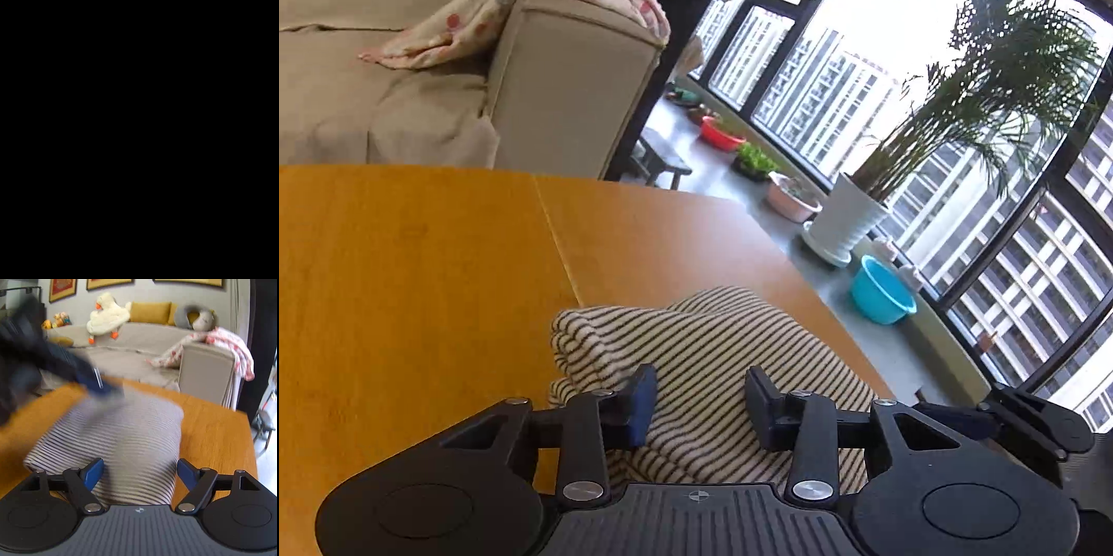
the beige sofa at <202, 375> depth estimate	65.0 cm.
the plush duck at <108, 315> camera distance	137.9 cm.
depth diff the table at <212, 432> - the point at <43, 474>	22.8 cm.
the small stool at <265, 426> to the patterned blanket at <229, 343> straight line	78.1 cm.
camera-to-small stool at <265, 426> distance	95.9 cm.
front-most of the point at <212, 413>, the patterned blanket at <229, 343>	The point at <212, 413>.
